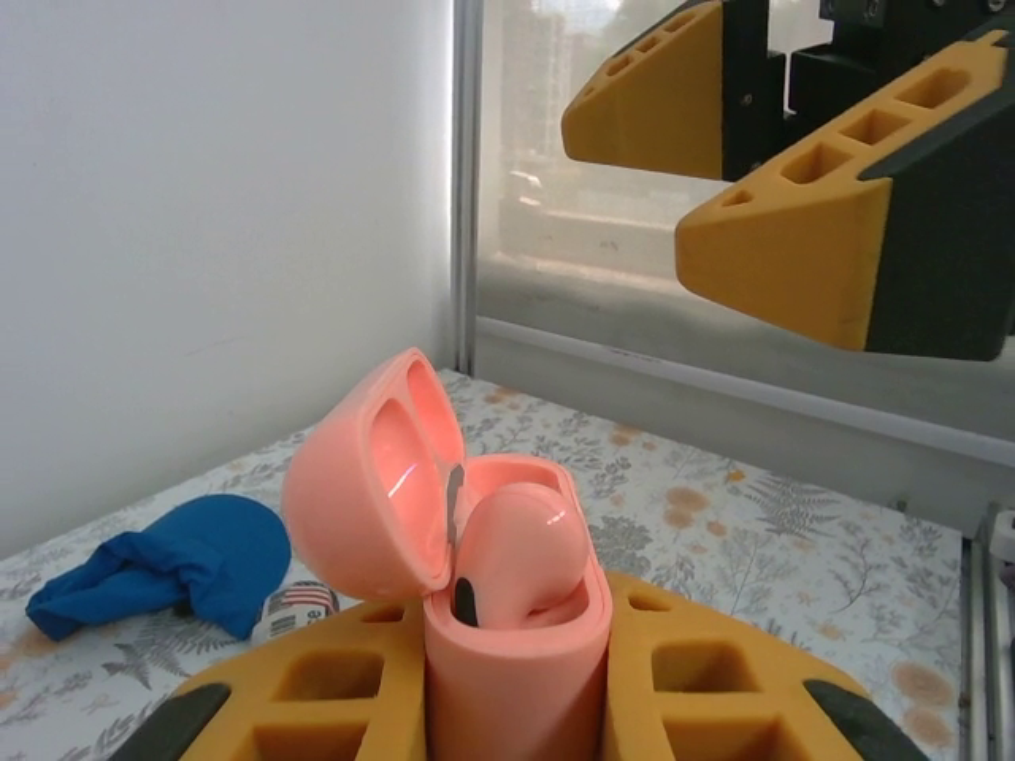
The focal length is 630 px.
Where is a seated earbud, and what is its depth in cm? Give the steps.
Position in the image: (524, 546)
Endpoints: (457, 556), (587, 556)
Size in the image = 587 - 457 = 130 px
Physical size ≈ 1.5 cm
Distance = focal length * physical size / size in the image = 630 * 1.5 / 130 = 7.3 cm
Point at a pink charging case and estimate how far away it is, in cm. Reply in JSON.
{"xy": [513, 693], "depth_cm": 6.3}
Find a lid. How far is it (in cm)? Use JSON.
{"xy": [371, 484], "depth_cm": 6.1}
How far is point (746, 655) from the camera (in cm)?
7.0
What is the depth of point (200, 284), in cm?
67.8
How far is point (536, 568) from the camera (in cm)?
6.8
